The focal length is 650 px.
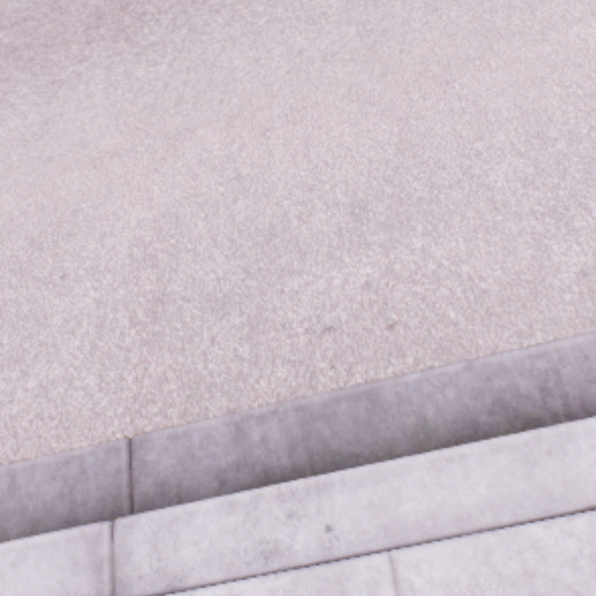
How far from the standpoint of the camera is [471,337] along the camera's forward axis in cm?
347

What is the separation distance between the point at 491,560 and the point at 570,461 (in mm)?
521

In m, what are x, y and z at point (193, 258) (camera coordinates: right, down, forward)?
(-0.64, -0.27, 3.96)

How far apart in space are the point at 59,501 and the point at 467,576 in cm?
204

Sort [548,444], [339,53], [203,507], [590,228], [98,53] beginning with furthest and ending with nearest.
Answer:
[98,53], [339,53], [590,228], [203,507], [548,444]

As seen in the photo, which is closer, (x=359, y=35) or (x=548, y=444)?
(x=548, y=444)

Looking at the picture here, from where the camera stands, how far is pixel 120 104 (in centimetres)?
447

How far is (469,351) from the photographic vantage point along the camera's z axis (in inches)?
136

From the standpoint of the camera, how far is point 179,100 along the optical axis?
437cm

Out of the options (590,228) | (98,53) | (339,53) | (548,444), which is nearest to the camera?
(548,444)

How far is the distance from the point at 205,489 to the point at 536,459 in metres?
1.58

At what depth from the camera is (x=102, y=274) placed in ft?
13.4

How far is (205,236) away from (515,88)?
2.12 m

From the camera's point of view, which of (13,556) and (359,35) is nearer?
(13,556)

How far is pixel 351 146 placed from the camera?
13.0 ft

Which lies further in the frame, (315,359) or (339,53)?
(339,53)

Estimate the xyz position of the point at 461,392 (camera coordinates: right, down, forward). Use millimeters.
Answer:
(795, 424, 3336)

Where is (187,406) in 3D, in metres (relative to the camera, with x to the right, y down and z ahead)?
(-0.60, 0.54, 3.70)

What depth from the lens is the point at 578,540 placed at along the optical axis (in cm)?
289

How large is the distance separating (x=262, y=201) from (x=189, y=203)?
485mm

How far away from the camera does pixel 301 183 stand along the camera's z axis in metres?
3.96

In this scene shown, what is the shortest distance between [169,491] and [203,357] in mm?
681

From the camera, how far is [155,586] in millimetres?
3178
